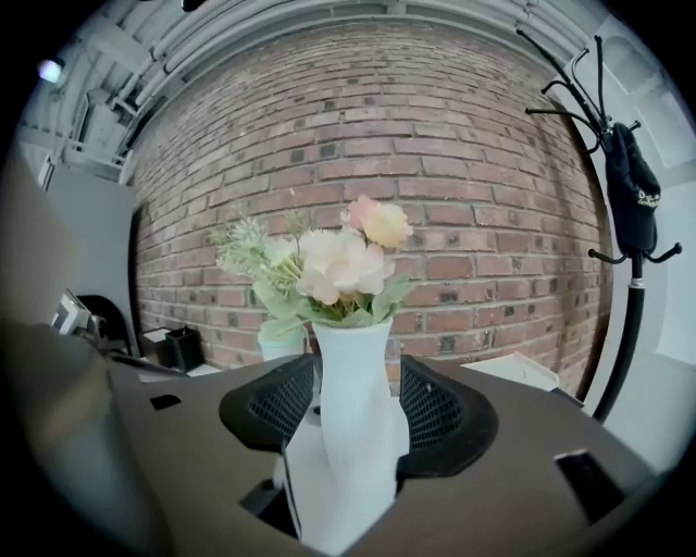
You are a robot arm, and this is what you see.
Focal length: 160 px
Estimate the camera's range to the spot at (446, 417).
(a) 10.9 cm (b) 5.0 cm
(b) 5.0 cm
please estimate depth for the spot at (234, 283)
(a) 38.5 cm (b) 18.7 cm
(a) 38.5 cm
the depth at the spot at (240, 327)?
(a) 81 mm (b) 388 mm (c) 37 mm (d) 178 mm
(b) 388 mm
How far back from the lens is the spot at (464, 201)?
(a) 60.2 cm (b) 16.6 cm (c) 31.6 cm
(c) 31.6 cm
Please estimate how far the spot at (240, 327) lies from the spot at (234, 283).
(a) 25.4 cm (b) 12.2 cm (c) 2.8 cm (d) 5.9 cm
(b) 12.2 cm
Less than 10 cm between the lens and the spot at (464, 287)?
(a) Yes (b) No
(b) No
